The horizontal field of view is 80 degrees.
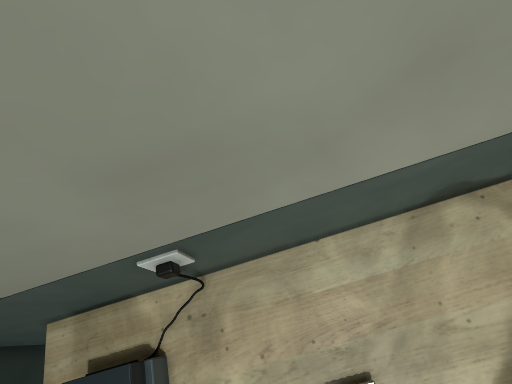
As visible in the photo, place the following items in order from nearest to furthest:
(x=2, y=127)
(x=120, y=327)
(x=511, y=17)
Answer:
(x=2, y=127)
(x=511, y=17)
(x=120, y=327)

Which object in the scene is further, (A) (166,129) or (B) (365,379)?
(B) (365,379)

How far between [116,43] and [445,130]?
0.425m

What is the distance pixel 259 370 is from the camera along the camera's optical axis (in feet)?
2.148

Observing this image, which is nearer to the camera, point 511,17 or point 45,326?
point 511,17

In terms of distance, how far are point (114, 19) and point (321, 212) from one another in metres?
0.476

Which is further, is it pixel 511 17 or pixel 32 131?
pixel 511 17

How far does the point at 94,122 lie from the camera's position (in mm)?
264

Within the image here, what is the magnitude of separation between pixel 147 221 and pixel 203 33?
304 mm

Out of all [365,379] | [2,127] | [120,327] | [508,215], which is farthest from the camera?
[120,327]

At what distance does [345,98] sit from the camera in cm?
31.8

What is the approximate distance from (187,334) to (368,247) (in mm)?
467

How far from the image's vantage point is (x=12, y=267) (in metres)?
0.472

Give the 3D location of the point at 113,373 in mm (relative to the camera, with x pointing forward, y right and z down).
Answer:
(593, -275, 351)

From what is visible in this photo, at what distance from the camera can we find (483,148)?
0.515 metres

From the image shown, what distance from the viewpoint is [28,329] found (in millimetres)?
823

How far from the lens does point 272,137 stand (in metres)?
0.345

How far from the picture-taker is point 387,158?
463 millimetres

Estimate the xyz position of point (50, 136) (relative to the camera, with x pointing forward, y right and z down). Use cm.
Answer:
(26.5, -17.8, -4.8)

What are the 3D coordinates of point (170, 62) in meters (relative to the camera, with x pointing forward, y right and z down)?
(0.231, -0.064, -0.098)

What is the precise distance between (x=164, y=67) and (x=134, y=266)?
1.531ft

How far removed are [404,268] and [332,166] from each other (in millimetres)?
377

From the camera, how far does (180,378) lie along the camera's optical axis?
682 mm
